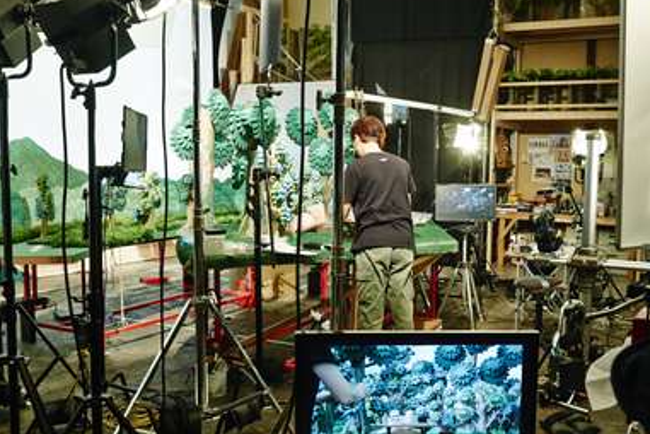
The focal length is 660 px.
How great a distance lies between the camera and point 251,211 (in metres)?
3.80

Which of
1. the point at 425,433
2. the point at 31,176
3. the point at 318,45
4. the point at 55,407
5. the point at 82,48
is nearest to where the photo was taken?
the point at 425,433

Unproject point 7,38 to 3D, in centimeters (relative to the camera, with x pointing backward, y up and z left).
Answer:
(-237, 60, 105)

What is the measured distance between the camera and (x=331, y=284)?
5.77ft

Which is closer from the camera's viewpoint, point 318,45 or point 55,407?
point 55,407

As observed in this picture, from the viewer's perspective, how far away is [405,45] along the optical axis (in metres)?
9.50

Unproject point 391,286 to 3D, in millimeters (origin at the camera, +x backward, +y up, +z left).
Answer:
(-4215, -443, -430)

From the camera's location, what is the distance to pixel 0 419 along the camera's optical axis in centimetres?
390

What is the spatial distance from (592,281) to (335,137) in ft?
9.19

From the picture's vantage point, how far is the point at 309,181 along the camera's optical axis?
5.92 metres

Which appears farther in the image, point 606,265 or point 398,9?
point 398,9

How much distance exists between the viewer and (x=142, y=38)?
161 inches

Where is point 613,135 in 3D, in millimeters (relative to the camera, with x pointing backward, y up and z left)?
(-7839, 1002, -3548)

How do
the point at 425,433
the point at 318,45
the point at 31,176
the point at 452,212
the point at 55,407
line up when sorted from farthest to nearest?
the point at 318,45, the point at 31,176, the point at 452,212, the point at 55,407, the point at 425,433

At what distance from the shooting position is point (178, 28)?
29.3ft

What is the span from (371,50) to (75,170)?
4.38 m

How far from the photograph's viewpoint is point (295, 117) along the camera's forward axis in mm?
5832

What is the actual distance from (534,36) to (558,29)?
58 centimetres

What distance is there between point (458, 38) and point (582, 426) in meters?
6.66

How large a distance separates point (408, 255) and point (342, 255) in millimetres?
2441

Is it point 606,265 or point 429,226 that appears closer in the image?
point 606,265

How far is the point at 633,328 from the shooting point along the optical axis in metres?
1.31

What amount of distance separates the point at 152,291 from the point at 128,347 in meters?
2.35
